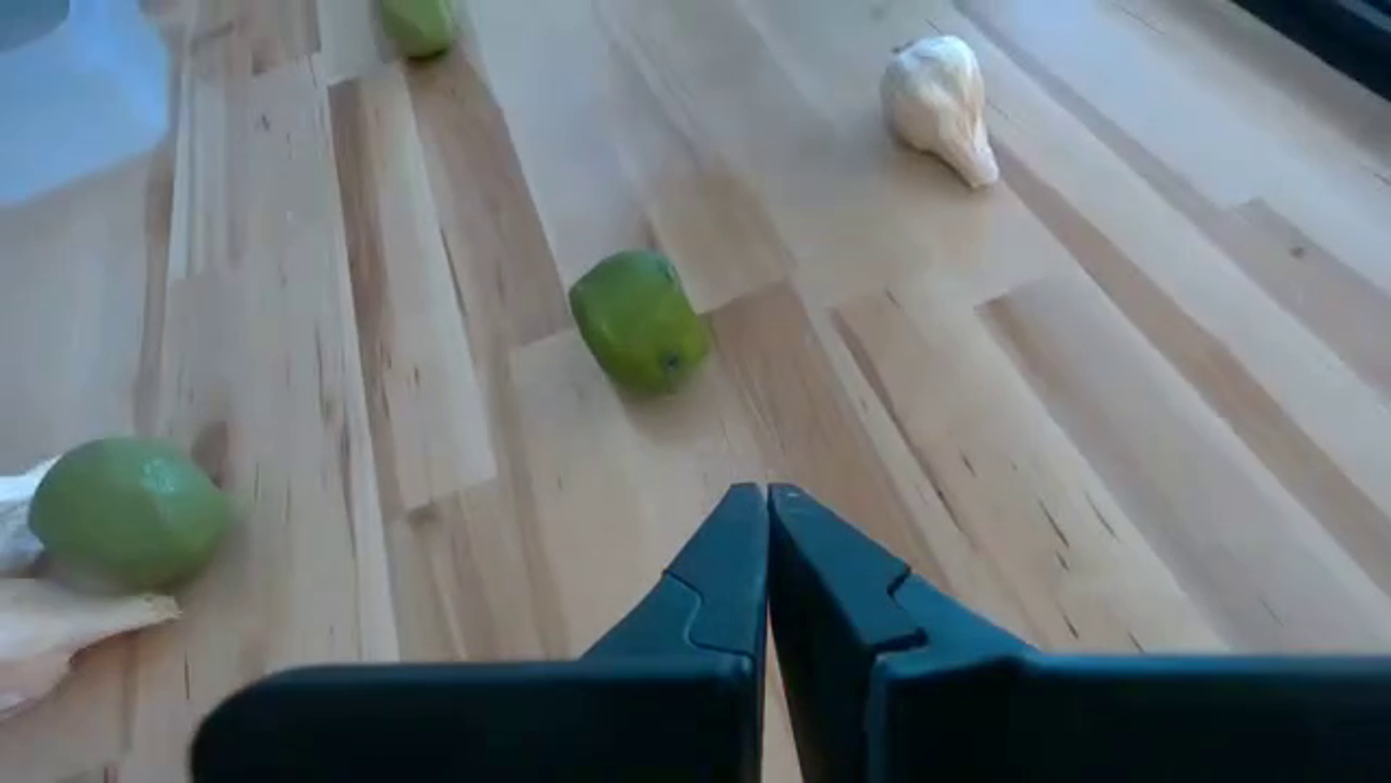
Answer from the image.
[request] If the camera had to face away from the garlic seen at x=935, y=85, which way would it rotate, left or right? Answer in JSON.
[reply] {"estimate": "left"}
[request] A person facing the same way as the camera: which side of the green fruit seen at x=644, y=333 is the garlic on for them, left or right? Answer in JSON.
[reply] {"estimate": "right"}
